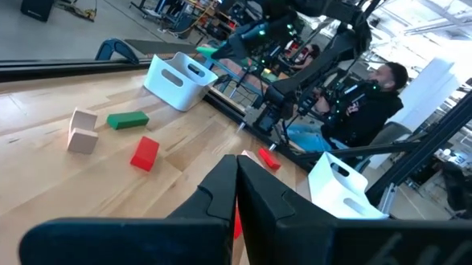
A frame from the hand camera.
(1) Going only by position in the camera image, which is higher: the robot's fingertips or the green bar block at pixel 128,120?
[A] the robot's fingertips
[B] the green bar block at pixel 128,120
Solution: [B] the green bar block at pixel 128,120
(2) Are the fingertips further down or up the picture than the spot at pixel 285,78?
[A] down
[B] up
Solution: [A] down
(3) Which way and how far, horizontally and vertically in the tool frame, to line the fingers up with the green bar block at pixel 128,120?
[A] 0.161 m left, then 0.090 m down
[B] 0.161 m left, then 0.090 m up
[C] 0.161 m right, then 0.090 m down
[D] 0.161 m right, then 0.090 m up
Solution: [A] 0.161 m left, then 0.090 m down
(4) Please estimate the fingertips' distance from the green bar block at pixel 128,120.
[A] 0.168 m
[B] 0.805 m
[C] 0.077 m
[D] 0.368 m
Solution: [D] 0.368 m
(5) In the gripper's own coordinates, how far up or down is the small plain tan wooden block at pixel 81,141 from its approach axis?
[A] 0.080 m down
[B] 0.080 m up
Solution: [A] 0.080 m down
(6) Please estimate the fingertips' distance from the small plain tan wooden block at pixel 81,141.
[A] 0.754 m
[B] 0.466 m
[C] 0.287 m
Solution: [C] 0.287 m
